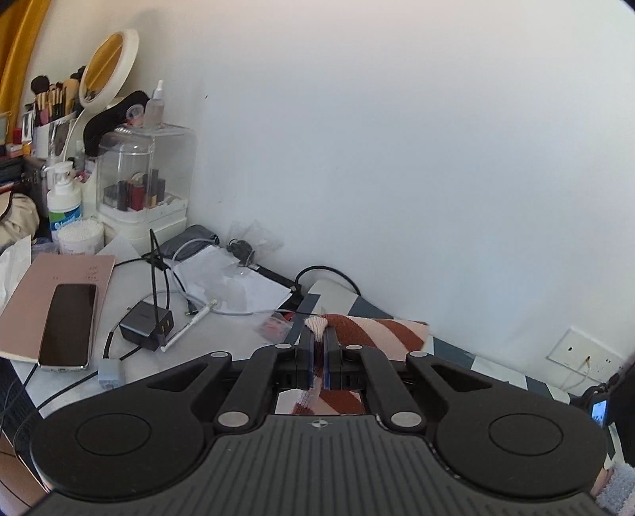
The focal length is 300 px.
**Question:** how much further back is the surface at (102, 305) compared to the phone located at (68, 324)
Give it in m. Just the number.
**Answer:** 0.070

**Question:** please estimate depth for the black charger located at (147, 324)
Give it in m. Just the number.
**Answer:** 0.319

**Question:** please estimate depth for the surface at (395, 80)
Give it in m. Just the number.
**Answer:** 0.405

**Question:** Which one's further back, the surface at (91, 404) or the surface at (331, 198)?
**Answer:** surface at (331, 198)

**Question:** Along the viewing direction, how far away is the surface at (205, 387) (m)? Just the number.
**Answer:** 0.071

